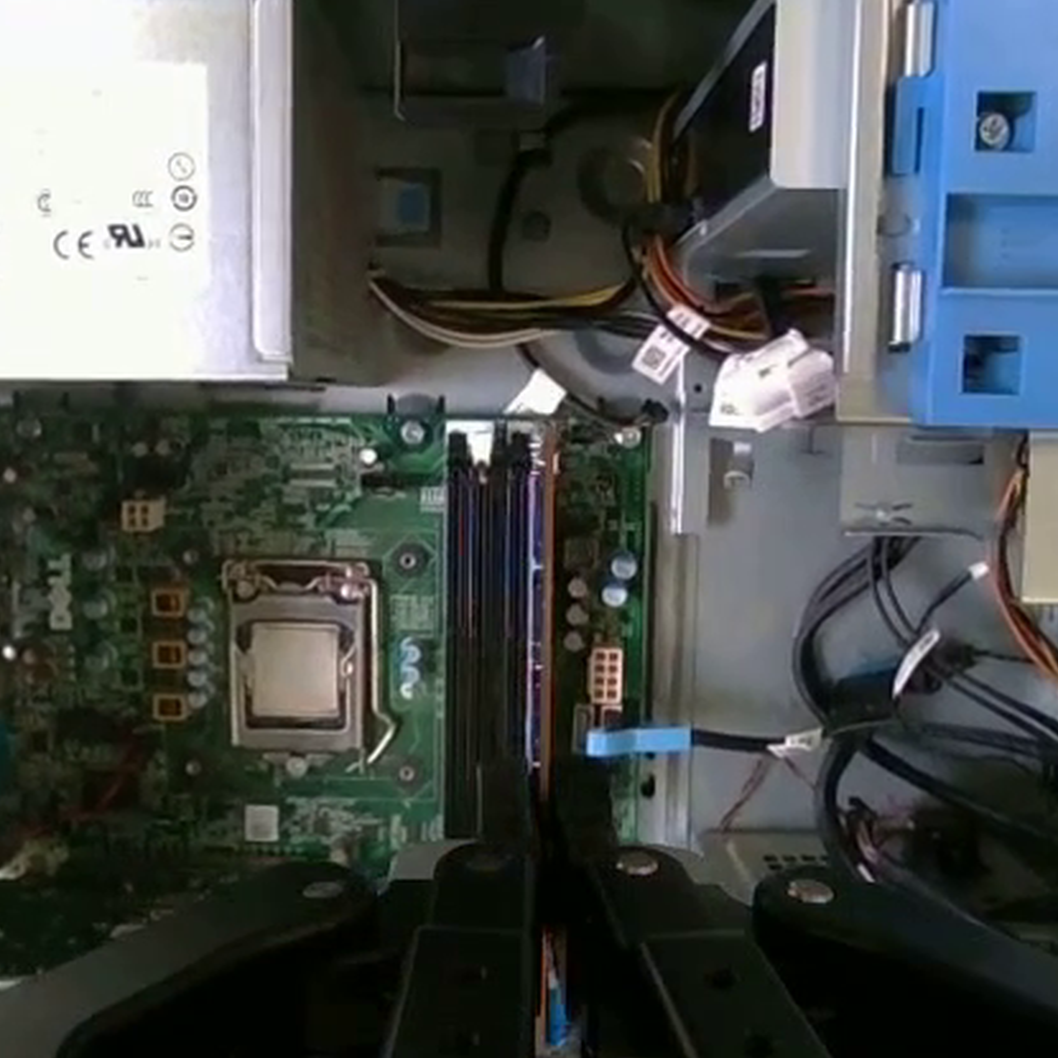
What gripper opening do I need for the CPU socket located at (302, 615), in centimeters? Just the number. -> 4.9
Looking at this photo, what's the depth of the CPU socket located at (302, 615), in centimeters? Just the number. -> 34.3
